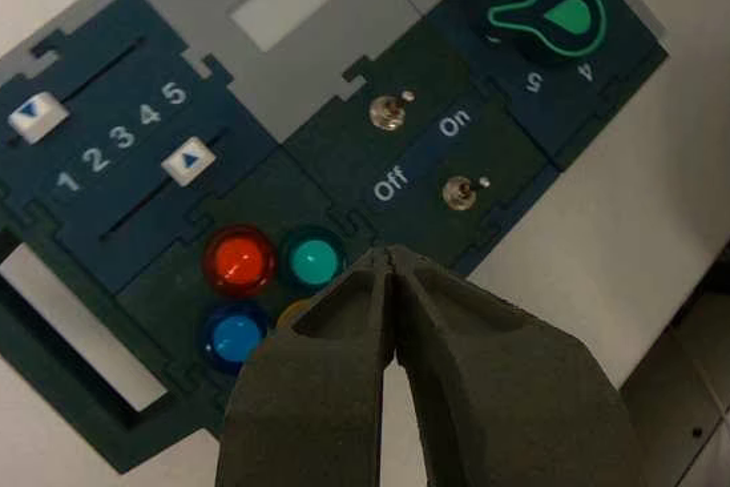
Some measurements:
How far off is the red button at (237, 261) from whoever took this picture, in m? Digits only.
0.254
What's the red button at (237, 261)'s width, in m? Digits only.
0.029
